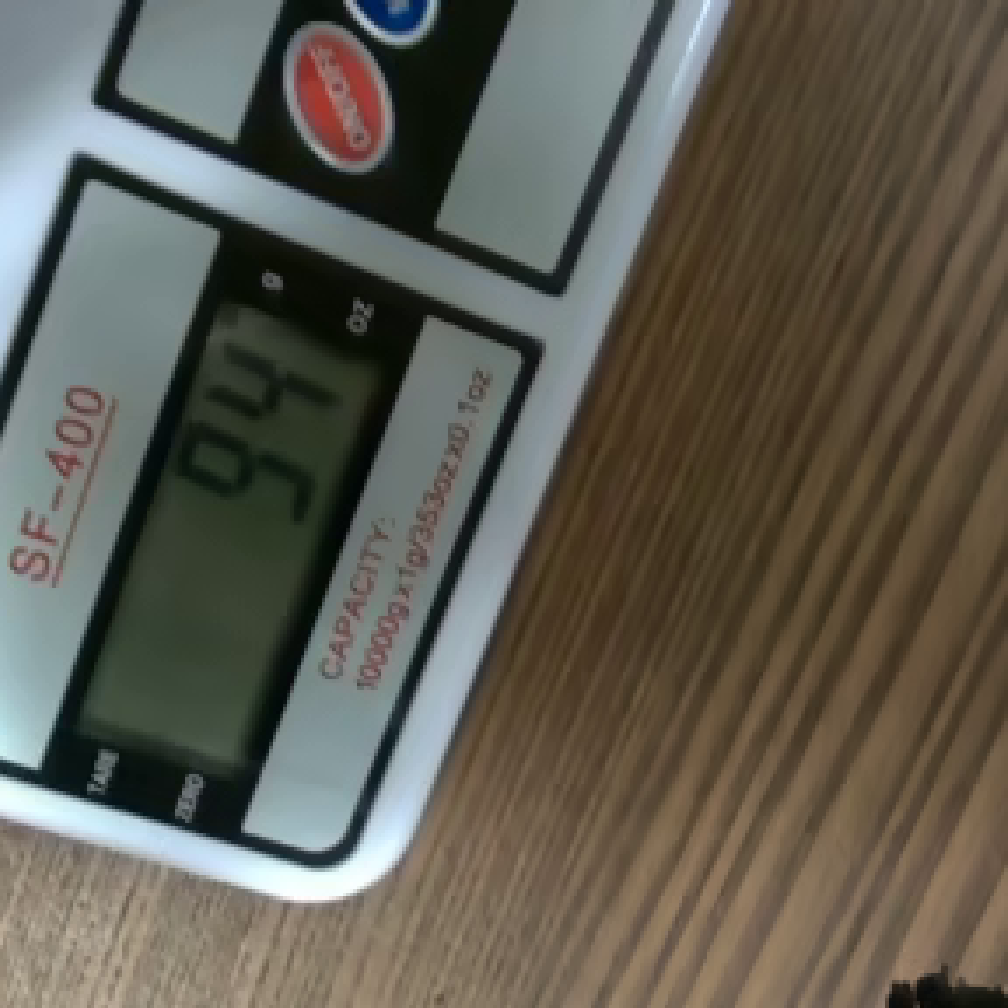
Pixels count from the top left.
real length of the display?
a) 3.1 cm b) 5.1 cm
-> b
Tell me how wide the display is.
a) 4.3 cm b) 2.0 cm
-> b
Give the depth of the scale relative to the camera.
a) 26.5 cm b) 12.4 cm c) 5.8 cm
-> b
Tell me the distance between the camera and the display.
a) 12.8 cm b) 25.9 cm
-> a
